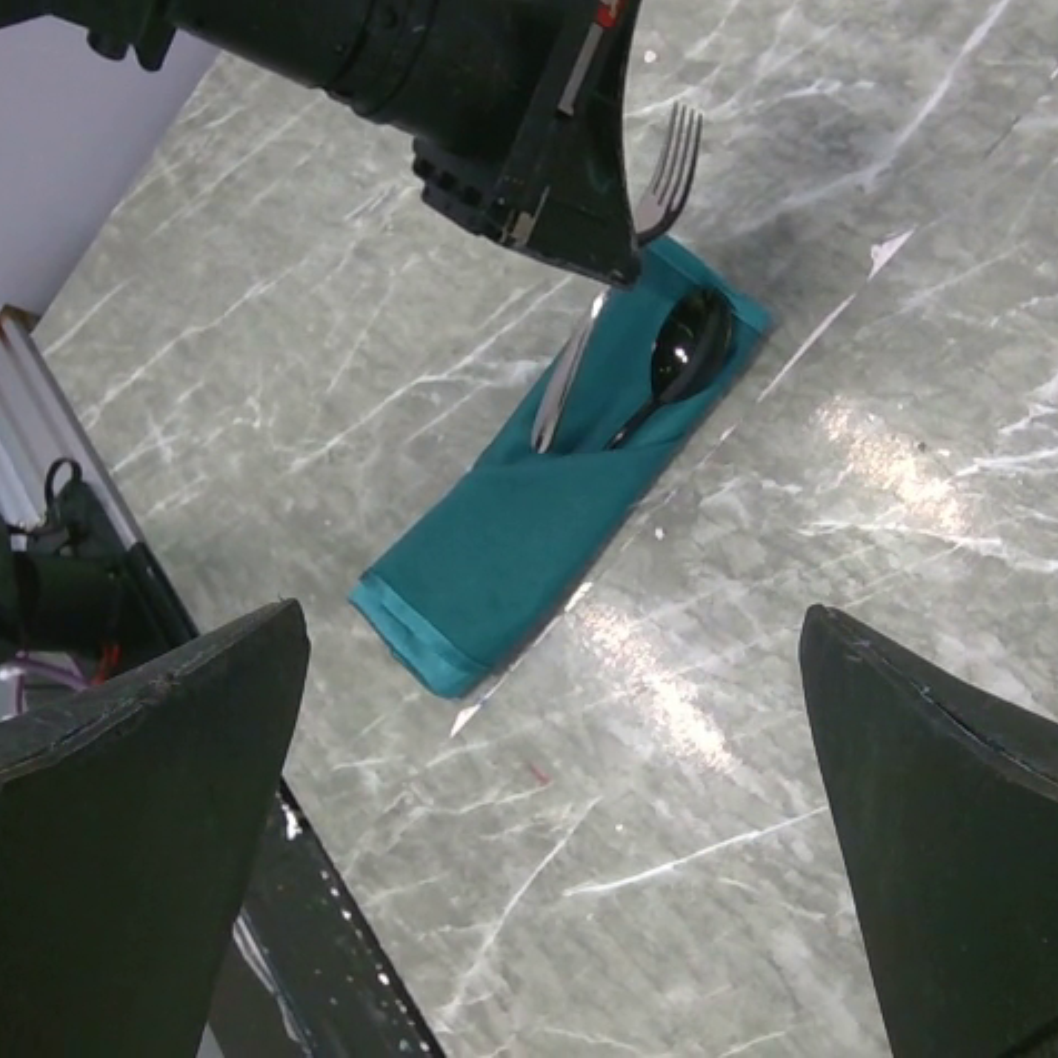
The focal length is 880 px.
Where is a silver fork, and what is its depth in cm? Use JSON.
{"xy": [663, 201], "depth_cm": 43.7}
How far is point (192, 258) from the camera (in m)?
0.613
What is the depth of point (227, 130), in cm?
61.9
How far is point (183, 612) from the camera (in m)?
0.558
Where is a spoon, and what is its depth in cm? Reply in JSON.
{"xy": [687, 356], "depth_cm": 39.8}
